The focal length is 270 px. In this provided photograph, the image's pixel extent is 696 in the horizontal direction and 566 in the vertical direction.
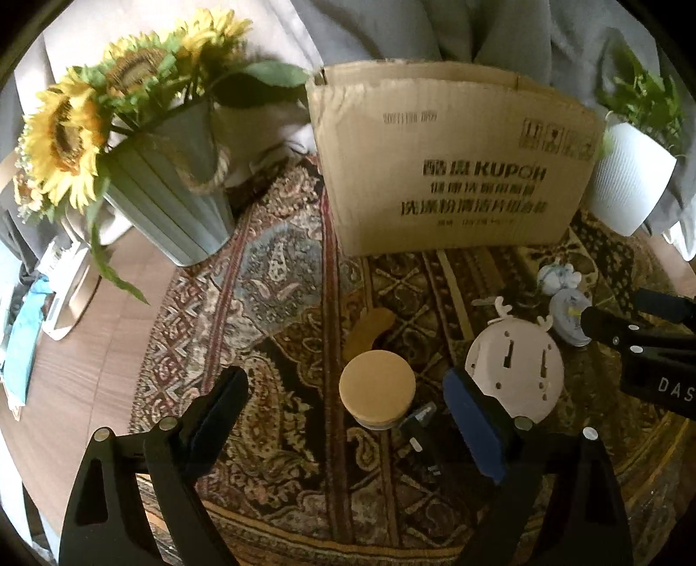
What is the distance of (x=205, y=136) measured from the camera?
185 mm

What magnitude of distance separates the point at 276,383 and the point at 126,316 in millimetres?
227

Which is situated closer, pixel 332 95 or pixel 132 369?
pixel 332 95

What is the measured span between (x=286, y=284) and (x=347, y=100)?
156 mm

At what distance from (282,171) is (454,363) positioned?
328 mm

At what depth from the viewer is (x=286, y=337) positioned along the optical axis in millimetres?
197

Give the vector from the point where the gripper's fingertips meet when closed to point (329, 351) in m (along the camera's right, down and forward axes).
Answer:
(-0.010, 0.005, 0.055)

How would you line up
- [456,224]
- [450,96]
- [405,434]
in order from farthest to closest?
[456,224] → [405,434] → [450,96]

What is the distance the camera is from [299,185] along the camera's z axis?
12.55 inches

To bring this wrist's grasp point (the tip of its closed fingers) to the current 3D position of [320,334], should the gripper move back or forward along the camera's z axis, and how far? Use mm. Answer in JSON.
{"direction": "forward", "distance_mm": 64}

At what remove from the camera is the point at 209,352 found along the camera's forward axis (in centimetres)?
19.7

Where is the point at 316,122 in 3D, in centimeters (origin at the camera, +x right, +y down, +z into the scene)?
(-1.6, -10.1, 13.3)

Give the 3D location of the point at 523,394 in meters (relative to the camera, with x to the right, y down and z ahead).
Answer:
(0.099, 0.055, 0.117)

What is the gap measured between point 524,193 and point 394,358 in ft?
0.531

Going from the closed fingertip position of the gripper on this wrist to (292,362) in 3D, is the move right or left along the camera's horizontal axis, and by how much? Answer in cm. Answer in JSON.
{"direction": "left", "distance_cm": 3.7}

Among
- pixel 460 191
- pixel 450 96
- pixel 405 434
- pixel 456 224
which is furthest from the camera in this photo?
pixel 456 224

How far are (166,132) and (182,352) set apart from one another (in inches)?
7.32

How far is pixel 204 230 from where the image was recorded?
0.806 feet

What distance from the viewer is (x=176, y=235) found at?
22.7 centimetres

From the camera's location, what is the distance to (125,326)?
0.233m

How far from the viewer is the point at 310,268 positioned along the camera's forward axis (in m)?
0.234

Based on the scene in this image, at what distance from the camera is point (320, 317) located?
0.203 metres

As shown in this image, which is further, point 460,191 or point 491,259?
point 491,259

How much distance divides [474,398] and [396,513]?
98 millimetres

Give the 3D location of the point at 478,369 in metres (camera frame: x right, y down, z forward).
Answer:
(0.075, 0.041, 0.133)

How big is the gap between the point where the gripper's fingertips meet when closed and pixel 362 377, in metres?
0.012

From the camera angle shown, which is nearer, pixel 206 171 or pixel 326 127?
pixel 326 127
